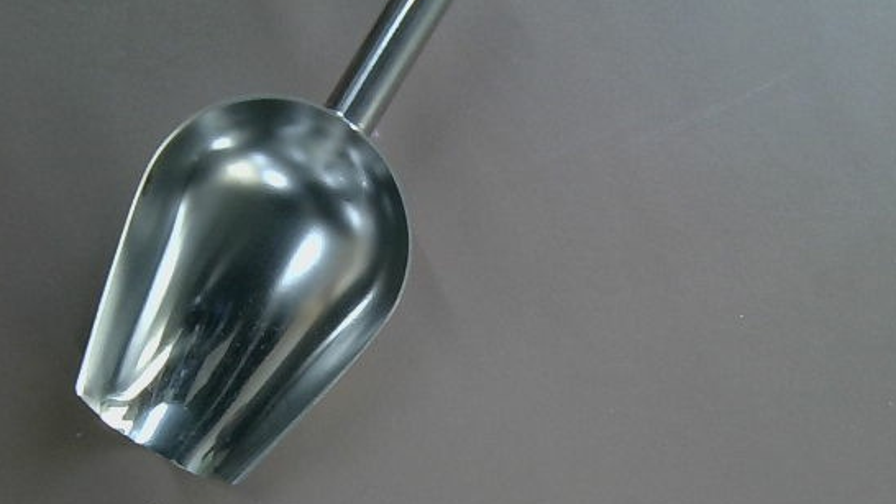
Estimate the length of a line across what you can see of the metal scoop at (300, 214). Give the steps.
Actual size ≈ 9.3 cm
Opposite edges: (150, 164), (408, 250)
Apparent size = √((408 − 150)² + (250 − 164)²) = 272 px
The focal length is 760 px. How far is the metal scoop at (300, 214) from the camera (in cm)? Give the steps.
Distance = focal length × actual size / apparent size = 760 × 9.3 / 272 = 26.0 cm
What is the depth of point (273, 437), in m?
0.29
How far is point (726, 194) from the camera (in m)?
0.33
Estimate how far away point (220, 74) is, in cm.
29.7
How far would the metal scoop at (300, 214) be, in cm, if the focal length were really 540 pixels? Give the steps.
Distance = focal length × actual size / apparent size = 540 × 9.3 / 272 = 18.5 cm
